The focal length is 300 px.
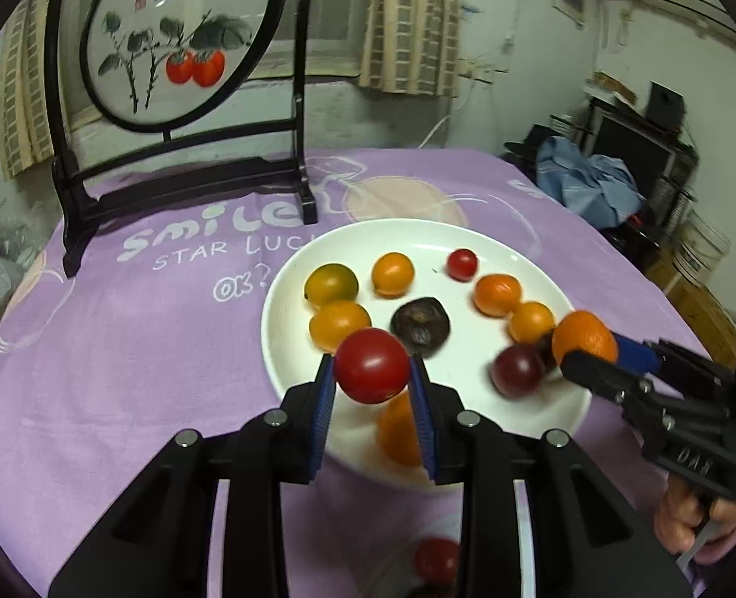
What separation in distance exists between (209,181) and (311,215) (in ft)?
0.483

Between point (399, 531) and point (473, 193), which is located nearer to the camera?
point (399, 531)

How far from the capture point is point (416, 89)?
2.342ft

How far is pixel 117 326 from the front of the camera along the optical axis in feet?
0.654

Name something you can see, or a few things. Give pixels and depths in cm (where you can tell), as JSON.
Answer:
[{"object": "small red tomato", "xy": [462, 264], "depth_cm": 26.4}, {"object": "round painted screen", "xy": [175, 49]}, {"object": "large mandarin", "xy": [584, 338], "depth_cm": 13.3}, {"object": "white plate", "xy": [293, 366], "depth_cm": 18.3}, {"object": "dark wrinkled fruit", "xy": [420, 327], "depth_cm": 20.5}, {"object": "red cherry tomato", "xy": [372, 366], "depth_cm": 11.0}]

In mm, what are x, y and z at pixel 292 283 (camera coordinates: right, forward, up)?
(-58, 225, 11)

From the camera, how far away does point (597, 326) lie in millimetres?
133

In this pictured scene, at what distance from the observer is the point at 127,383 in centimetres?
16.8

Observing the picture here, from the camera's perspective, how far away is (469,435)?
72 mm

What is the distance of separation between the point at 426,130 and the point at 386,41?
17.89 inches

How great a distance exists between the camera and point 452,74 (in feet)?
2.369

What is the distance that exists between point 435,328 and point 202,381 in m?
0.170

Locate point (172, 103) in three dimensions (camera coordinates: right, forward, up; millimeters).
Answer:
(-225, 233, 220)

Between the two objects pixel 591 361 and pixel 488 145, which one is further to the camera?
pixel 488 145

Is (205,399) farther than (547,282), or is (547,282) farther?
(547,282)

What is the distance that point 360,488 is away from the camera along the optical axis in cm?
14.8

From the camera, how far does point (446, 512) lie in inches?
5.44

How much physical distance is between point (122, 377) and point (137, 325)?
0.052 m
